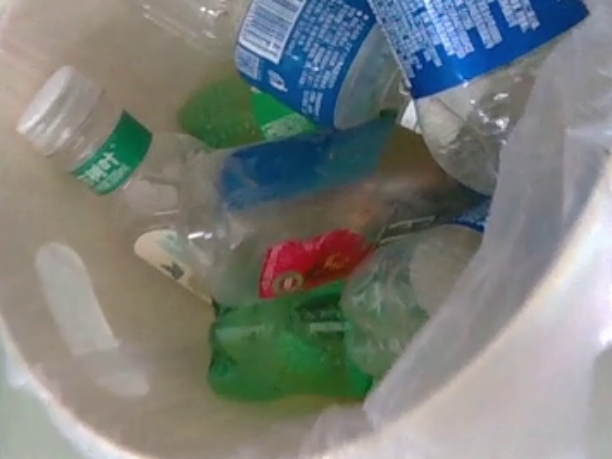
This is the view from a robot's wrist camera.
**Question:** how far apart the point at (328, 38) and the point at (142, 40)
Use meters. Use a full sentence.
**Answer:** The point at (328, 38) and the point at (142, 40) sit about 0.138 meters from each other.

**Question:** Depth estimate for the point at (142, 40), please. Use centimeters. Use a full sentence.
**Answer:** The z-distance from the camera to the point at (142, 40) is 34.4 centimeters.

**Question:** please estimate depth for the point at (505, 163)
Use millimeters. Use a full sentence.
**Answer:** Seen from the camera, the point at (505, 163) lies at a depth of 174 millimeters.

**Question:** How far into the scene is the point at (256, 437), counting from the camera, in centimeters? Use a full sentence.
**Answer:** The point at (256, 437) appears at a camera distance of 21.0 centimeters.

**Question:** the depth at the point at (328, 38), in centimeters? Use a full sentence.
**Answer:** From the viewpoint of this photo, the point at (328, 38) is 24.6 centimeters away.

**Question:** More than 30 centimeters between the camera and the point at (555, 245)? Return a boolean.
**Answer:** False

